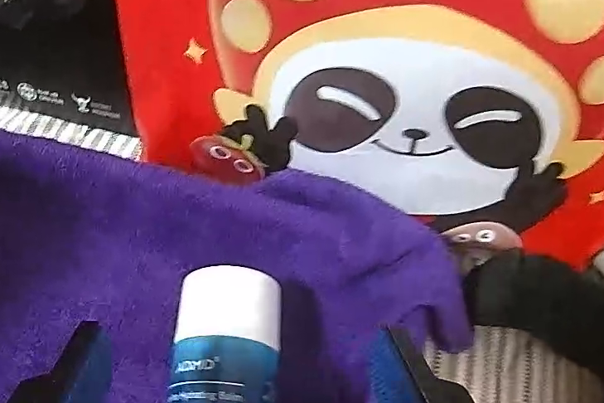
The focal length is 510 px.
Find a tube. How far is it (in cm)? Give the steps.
Pixel: (223, 375)
Edge pixels: (170, 374), (276, 383)
Size in the image = √((276 - 170)² + (383 - 374)²) = 106 px
Physical size ≈ 3.4 cm
Distance from the camera = focal length × physical size / size in the image = 510 × 3.4 / 106 = 16.4 cm
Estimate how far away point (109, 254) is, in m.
0.207
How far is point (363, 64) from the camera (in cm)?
15.6
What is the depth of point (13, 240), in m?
0.208
